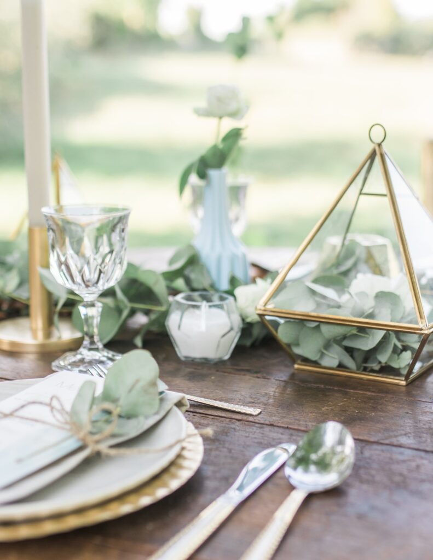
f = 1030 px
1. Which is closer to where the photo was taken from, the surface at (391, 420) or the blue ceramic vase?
Looks like the surface at (391, 420).
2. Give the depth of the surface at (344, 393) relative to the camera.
The depth is 918 mm.
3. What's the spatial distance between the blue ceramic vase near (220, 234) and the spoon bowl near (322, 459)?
Straight line: 419 mm.
